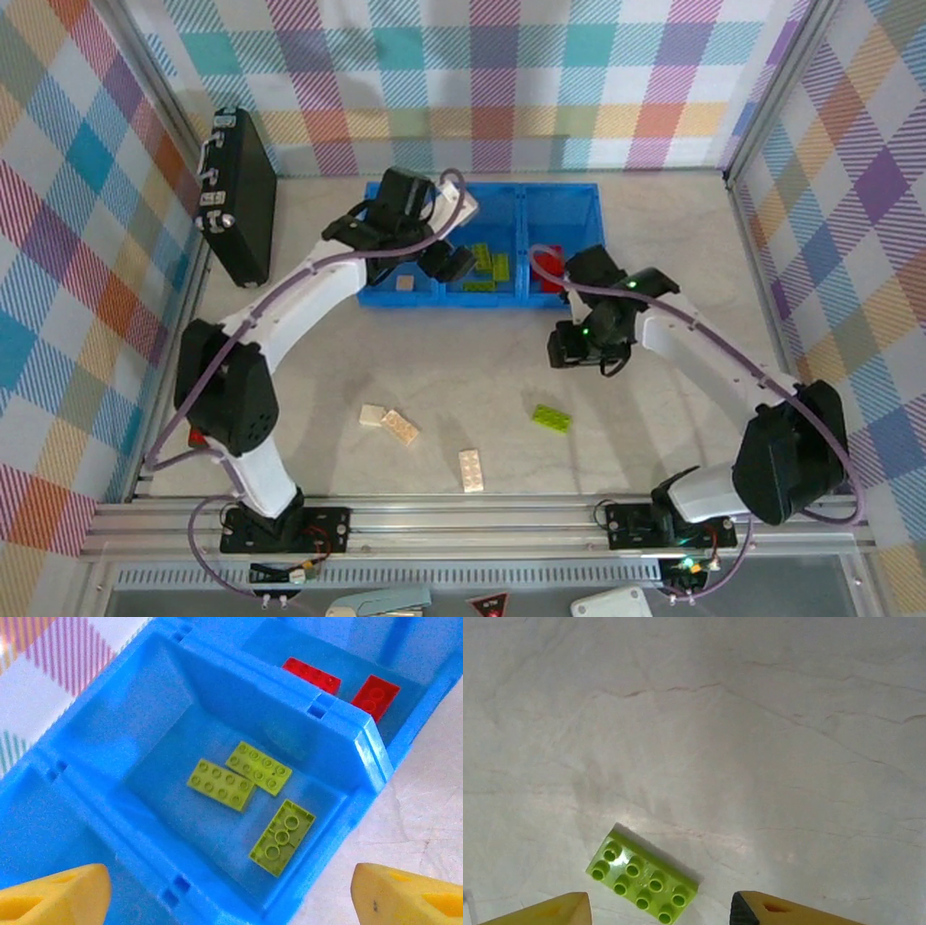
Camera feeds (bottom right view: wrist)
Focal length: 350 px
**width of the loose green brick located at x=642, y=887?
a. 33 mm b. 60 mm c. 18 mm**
a

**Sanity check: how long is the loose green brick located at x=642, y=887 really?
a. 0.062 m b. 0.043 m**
a

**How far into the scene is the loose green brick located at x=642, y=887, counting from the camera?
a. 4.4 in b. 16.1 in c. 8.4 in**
c

